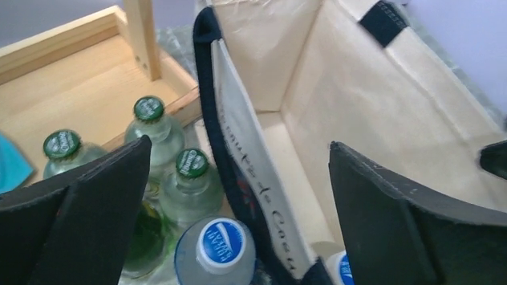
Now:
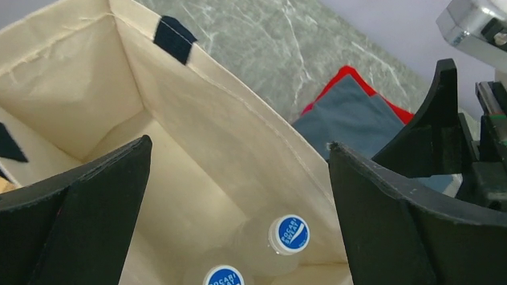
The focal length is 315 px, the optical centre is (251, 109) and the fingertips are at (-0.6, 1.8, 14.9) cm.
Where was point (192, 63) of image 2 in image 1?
[394, 47]
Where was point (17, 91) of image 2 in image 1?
[229, 22]
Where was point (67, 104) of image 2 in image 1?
[247, 59]
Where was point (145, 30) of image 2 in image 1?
[354, 11]
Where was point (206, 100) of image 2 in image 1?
[379, 96]
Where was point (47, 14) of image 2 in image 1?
out of view
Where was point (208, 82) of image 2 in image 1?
[401, 70]
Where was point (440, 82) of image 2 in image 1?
out of view
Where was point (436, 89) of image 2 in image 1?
out of view
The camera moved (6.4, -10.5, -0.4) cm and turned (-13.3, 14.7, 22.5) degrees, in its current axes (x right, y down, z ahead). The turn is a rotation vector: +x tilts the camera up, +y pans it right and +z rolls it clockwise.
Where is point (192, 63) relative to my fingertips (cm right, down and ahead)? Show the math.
In image 1: (394, 47)
Lens distortion: small
Corrected for the turn = (394, 47) rotated by (13.3, -14.7, -22.5) degrees = (266, -62)
Shift in y = -62 − 63 = -125 px
Pixels from centre = -62 − 109 = -171 px
Depth = (focal length × move down − pixels from centre × move ahead) / shift = (315 × (-10.5) − (-171) × (-0.4)) / (-125) = (-3307.5 − 68.4) / (-125) = -3375.9 / (-125) = 27.0 cm
Right of the camera = (x − centre x) × depth / focal length = (192 − 251) × 27.0 / 315 = -5.1 cm
Down from the camera = (y − centre y) × depth / focal length = (63 − 109) × 27.0 / 315 = -3.9 cm
From the fingertips = (right, down, depth) − fingertips = (-5.1, -3.9, 27.0) − (-0.6, 1.8, 14.9) = (-4.5, -5.7, 12.1) cm
Between the fingers? no
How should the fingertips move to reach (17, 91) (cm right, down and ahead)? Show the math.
In image 1: (229, 22)
Lens distortion: small
Corrected for the turn = (229, 22) rotated by (13.3, -14.7, -22.5) degrees = (86, -36)
Shift in y = -36 − 91 = -127 px
Pixels from centre = -36 − 109 = -145 px
Depth = (focal length × move down − pixels from centre × move ahead) / shift = (315 × (-10.5) − (-145) × (-0.4)) / (-127) = (-3307.5 − 58) / (-127) = -3365.5 / (-127) = 26.5 cm
Right of the camera ≈ -20.0 cm
Down from the camera ≈ -1.6 cm
From the fingertips = (right, down, depth) − fingertips = (-20.0, -1.6, 26.5) − (-0.6, 1.8, 14.9) = (-19.4, -3.4, 11.6) cm
Between the fingers? no
